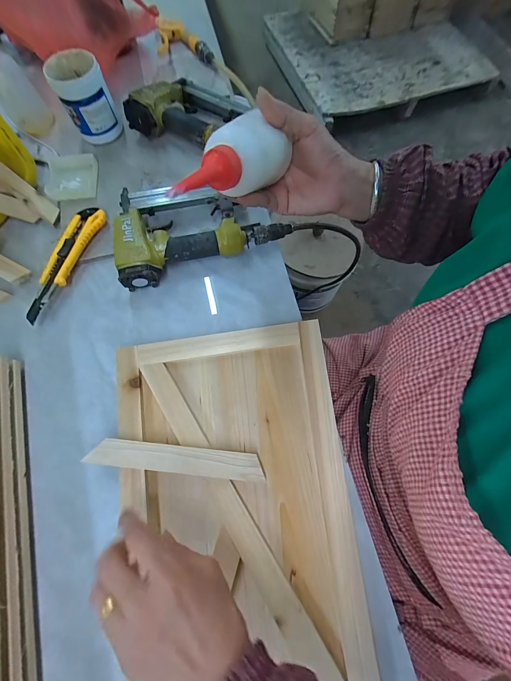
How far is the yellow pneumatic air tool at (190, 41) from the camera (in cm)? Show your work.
Edge pixels: (159, 46), (214, 57)
Real size across the view ≈ 11.3 cm
Size in the image = √((214 - 159)² + (57 - 46)²) = 56 px
Focal length ≈ 290 px
Distance = focal length · real size / size in the image = 290 · 11.3 / 56 = 58.5 cm
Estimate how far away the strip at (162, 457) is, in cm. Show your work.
Edge pixels: (88, 453), (263, 471)
Real size across the view ≈ 18.9 cm
Size in the image = √((263 - 88)² + (471 - 453)²) = 176 px
Distance = focal length · real size / size in the image = 290 · 18.9 / 176 = 31.1 cm
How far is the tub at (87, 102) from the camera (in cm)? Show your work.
Edge pixels: (61, 51), (108, 143)
Real size across the view ≈ 16.7 cm
Size in the image = √((108 - 61)² + (143 - 51)²) = 103 px
Distance = focal length · real size / size in the image = 290 · 16.7 / 103 = 47.0 cm
